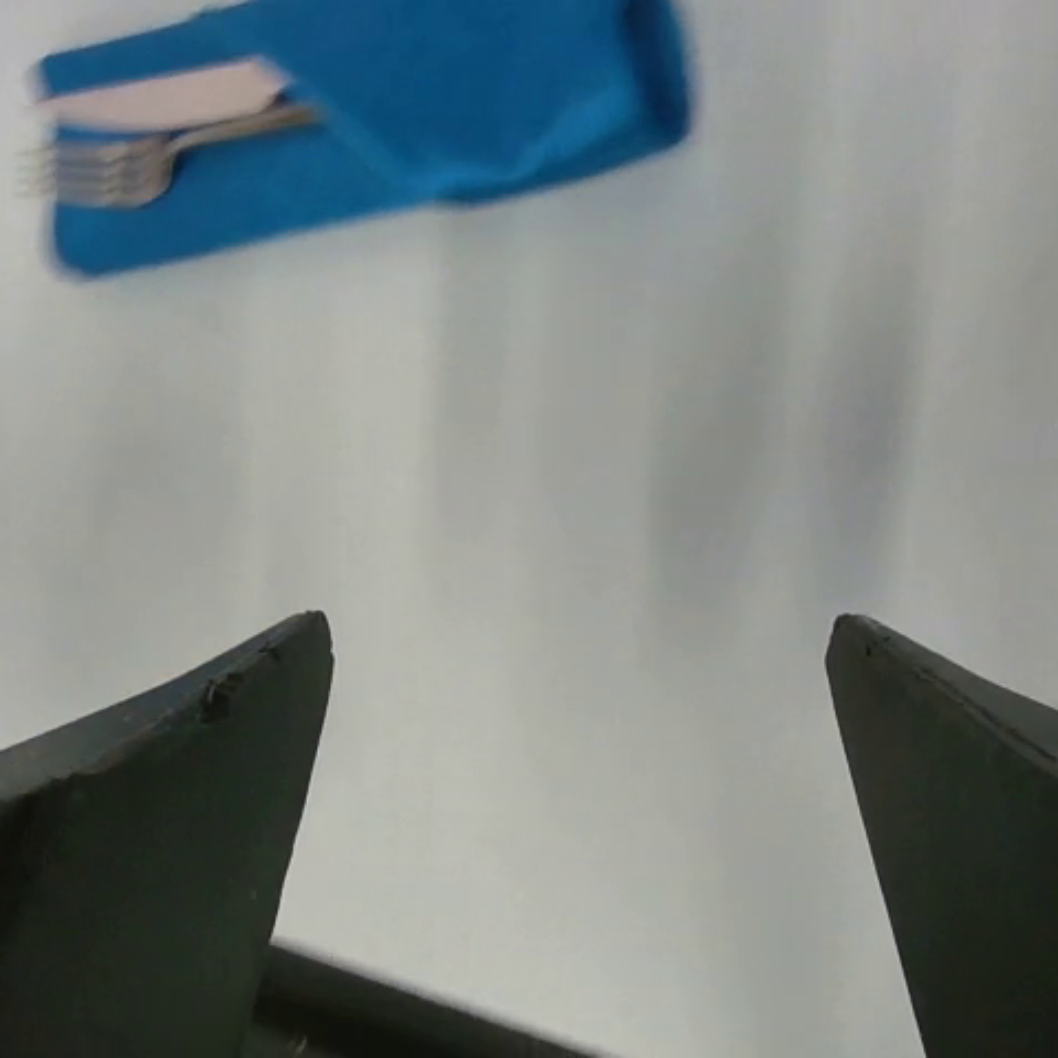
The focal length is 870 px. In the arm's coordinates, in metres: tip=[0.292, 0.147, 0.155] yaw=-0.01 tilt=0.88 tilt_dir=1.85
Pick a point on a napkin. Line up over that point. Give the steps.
Napkin: pixel (450, 100)
Going straight down, the gripper lands at: (727, 562)
Gap right in the picture: about -0.082 m
Gap up in the picture: about 0.149 m
Picture right, in the arm's axes = (cos(yaw), sin(yaw)) = (cos(-0.01), sin(-0.01)) = (1.000, -0.010)
Picture up, in the arm's axes = (-sin(yaw), cos(yaw)) = (0.010, 1.000)
Move = gap right * picture right + gap up * picture up = -0.082 * (1.000, -0.010) + 0.149 * (0.010, 1.000) = (-0.081, 0.150) m
Goal = tip + move = (0.292, 0.147) + (-0.081, 0.150) = (0.211, 0.297) m
Length of the move = sqrt((-0.081)^2 + 0.150^2) = 0.170 m
Already lined up (within 0.02 m)? 0.170 >= 0.02, so no
